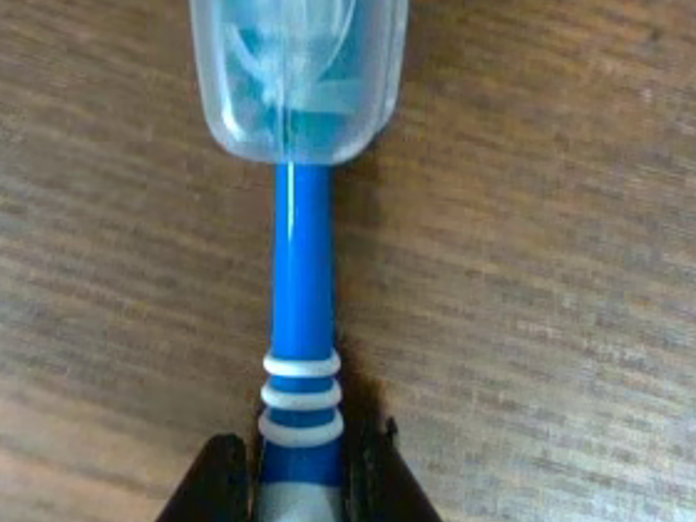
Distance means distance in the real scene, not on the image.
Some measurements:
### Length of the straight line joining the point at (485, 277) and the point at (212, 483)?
About 38 millimeters apart.

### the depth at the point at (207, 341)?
I'd estimate 98 millimeters.

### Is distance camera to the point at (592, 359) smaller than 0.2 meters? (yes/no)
yes

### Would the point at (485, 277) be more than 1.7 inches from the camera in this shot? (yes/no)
yes

